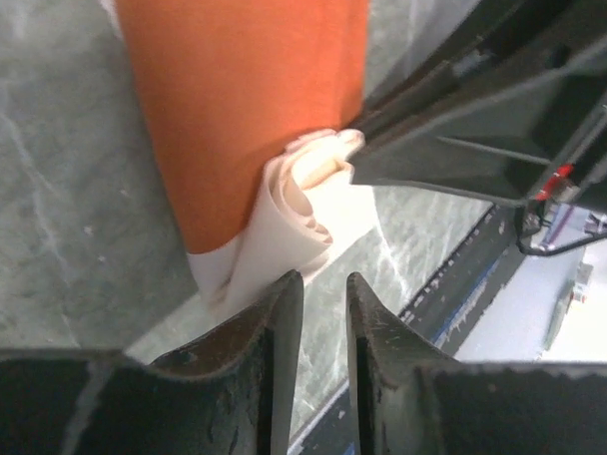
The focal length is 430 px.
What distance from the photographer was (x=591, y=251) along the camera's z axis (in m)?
0.92

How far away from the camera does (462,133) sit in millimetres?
157

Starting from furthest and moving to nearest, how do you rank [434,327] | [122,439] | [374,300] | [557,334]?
[557,334] > [434,327] > [374,300] > [122,439]

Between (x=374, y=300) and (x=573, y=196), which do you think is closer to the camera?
(x=374, y=300)

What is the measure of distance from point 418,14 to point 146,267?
15.8 centimetres

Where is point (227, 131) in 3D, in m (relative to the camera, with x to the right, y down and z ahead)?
(-0.022, -0.029, 0.131)

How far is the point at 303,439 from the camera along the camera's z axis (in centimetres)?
23.6

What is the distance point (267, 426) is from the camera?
0.08 metres

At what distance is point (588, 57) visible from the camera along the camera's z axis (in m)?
0.13

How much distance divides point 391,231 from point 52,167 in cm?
16.8

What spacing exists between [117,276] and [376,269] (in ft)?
0.47

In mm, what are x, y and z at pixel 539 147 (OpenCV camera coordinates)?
(94, -32, 162)

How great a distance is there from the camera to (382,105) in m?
0.17

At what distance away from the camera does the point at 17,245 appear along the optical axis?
0.357 feet

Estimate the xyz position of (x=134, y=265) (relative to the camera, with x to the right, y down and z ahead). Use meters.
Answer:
(-0.050, 0.011, 0.132)

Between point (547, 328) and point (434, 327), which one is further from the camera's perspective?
point (547, 328)

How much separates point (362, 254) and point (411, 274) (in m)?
0.06

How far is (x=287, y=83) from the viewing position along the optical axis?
0.458ft

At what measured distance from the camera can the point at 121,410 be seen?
36 mm

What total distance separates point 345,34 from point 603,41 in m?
0.08

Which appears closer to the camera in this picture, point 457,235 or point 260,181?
point 260,181

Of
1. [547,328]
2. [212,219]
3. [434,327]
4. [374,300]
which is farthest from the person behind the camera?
[547,328]

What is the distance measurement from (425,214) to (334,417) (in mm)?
133
